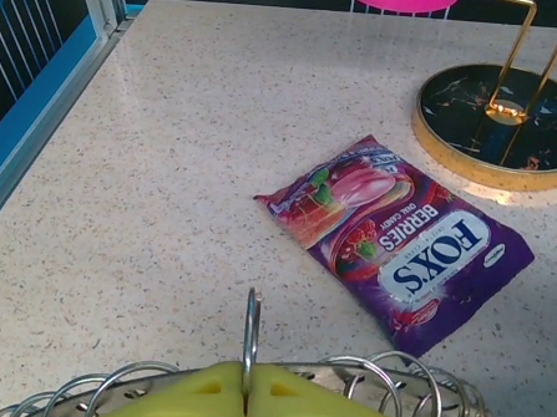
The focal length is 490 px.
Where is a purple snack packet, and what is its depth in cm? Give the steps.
Position in the image: (419, 254)
Opposite edges: (332, 159), (476, 311)
Span in pixels = √((476 − 332)² + (311 − 159)²) = 209 px
Real span ≈ 15.2 cm
Distance = focal length × real span ÷ span in pixels = 490 × 15.2 ÷ 209 = 35.6 cm
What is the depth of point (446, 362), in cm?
30.9
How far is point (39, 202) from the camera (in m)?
0.415
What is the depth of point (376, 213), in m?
0.349
